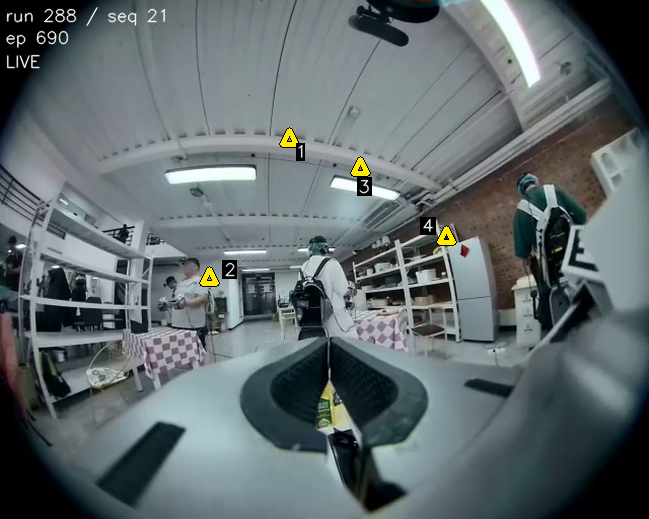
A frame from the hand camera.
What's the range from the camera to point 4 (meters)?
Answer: 2.56m.
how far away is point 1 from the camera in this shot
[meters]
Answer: 1.59m.
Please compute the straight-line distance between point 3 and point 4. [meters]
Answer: 2.16m.
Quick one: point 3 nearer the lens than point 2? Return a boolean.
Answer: True
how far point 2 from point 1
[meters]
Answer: 5.30m.
